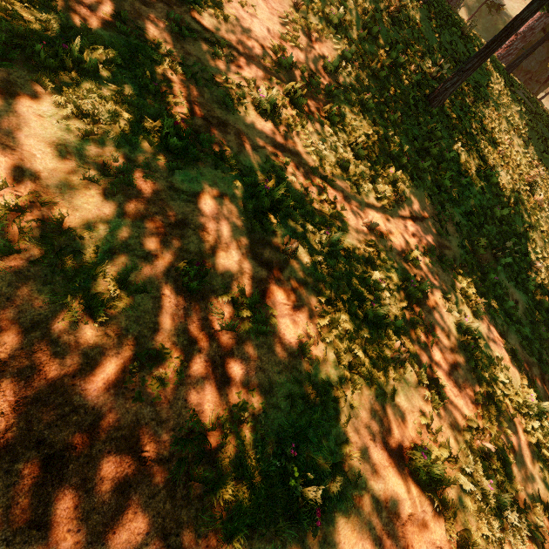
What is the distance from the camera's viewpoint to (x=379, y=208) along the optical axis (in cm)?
801

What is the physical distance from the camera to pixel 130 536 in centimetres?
274

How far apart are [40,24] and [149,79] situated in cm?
176

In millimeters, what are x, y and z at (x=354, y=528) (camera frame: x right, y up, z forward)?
(1077, -3435, 3768)

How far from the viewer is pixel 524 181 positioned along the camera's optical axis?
13105 mm

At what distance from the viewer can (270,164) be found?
20.9 ft

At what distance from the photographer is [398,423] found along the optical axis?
16.0ft

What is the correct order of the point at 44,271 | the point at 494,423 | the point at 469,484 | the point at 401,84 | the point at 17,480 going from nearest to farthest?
1. the point at 17,480
2. the point at 44,271
3. the point at 469,484
4. the point at 494,423
5. the point at 401,84

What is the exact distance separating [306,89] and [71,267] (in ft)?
25.0

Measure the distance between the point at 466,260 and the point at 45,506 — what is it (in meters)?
11.1

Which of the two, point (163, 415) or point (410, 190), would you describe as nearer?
point (163, 415)

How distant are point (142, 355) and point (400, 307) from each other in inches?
211

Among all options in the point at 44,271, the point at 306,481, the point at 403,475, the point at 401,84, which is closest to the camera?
the point at 44,271

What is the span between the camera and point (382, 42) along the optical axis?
11.2 meters

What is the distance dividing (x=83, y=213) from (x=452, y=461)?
287 inches

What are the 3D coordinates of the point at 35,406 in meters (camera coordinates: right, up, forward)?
(-2.41, -1.33, 2.80)

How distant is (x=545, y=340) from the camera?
31.9 ft

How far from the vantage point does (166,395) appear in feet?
11.2

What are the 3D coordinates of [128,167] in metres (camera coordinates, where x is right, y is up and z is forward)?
(-2.35, 1.72, 4.48)

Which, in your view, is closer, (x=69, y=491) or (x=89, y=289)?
(x=69, y=491)

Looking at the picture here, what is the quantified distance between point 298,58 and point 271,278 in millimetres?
7913

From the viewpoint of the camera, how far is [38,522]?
2503 millimetres

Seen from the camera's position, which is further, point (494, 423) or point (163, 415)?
point (494, 423)
